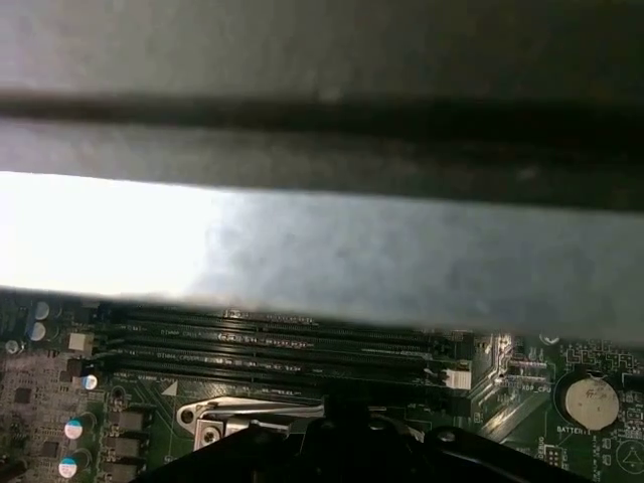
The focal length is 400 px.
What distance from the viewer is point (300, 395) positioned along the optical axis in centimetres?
16.6

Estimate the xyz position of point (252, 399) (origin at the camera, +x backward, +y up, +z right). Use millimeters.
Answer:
(-167, -65, -29)

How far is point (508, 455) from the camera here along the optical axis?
99 millimetres

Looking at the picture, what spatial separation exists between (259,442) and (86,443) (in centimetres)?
11.4

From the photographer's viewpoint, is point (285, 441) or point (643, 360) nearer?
point (285, 441)

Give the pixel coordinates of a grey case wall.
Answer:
[403, 262]

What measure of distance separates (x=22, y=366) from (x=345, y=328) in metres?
0.146

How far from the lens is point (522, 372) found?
0.162 metres

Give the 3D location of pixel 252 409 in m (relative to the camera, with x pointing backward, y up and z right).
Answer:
(-0.166, -0.068, -0.029)

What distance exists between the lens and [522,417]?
0.160 meters

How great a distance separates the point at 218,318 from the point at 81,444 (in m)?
0.082

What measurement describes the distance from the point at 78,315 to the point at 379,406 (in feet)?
0.426

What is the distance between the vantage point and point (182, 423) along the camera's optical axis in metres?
0.168

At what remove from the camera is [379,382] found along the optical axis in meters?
0.164

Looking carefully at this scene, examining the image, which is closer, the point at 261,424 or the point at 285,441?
the point at 285,441

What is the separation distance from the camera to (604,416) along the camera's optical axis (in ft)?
0.501

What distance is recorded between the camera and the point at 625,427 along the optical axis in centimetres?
15.8
